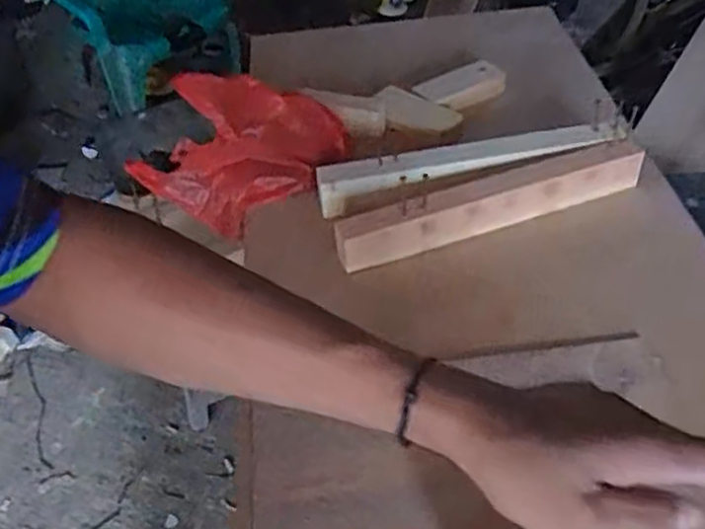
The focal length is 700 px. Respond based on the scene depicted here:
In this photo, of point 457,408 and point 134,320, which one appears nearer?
point 457,408

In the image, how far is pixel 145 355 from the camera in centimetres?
37.7

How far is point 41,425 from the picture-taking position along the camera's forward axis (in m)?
1.740

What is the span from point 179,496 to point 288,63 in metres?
0.968

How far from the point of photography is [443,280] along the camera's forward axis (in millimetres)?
878

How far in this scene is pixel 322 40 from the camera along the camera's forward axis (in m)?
1.373

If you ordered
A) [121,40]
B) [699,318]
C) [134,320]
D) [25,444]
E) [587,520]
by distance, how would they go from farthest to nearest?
[121,40] → [25,444] → [699,318] → [134,320] → [587,520]

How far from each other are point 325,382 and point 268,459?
0.392 meters

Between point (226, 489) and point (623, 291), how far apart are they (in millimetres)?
1062

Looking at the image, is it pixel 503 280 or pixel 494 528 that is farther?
pixel 503 280

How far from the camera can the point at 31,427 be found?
1.739 meters

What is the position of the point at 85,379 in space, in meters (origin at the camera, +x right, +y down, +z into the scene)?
(-0.693, 0.299, 1.827)

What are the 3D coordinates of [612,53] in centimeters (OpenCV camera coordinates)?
(95.1, -77.0, 257.1)

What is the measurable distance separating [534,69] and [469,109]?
0.466 feet

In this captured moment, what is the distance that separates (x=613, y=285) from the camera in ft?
2.731

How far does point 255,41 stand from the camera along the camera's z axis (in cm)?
141.0

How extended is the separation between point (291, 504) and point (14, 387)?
1420 mm

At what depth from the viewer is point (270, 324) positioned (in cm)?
36.1

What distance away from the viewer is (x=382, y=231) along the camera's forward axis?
87.9cm

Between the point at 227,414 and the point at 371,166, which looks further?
the point at 227,414

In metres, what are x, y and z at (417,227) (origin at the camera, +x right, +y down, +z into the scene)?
(0.081, -0.046, 0.881)

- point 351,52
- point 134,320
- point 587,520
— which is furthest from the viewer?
point 351,52

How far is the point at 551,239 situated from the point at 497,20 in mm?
623
